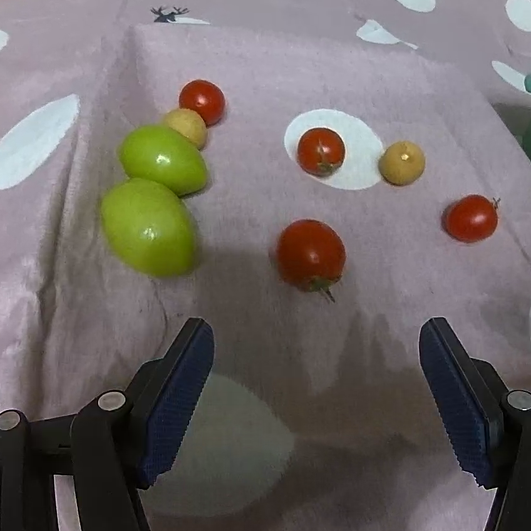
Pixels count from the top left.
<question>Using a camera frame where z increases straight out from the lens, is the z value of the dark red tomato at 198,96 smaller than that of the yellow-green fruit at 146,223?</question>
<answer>no</answer>
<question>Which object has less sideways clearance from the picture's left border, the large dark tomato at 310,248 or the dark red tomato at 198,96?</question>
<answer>the dark red tomato</answer>
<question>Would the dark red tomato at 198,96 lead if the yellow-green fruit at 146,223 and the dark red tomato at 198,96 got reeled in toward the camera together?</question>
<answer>no</answer>
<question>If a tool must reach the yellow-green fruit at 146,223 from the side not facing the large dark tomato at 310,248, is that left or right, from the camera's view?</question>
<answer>left</answer>
